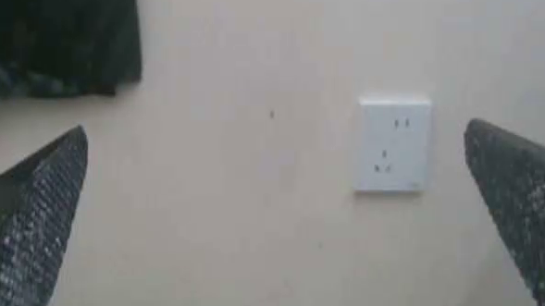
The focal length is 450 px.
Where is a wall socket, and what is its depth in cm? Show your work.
Location: (393, 143)
Opposite edges: (354, 142), (431, 145)
Apparent span = √((431 − 354)² + (145 − 142)²) = 77 px
Actual span ≈ 10.2 cm
Distance from the camera = focal length × actual span ÷ apparent span = 450 × 10.2 ÷ 77 = 59.6 cm
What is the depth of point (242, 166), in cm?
57.7
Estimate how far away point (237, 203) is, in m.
0.592
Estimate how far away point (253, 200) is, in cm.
59.1
